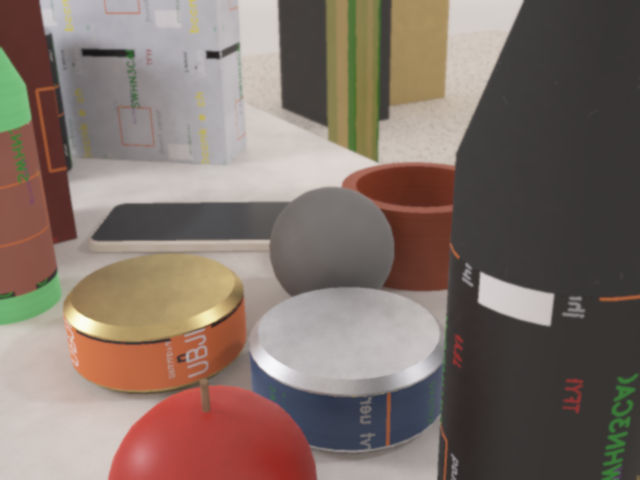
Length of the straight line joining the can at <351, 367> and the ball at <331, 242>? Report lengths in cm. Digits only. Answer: 9.0
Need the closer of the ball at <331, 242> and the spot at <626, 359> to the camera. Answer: spot at <626, 359>
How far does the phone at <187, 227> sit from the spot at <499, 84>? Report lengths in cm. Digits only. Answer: 34.8
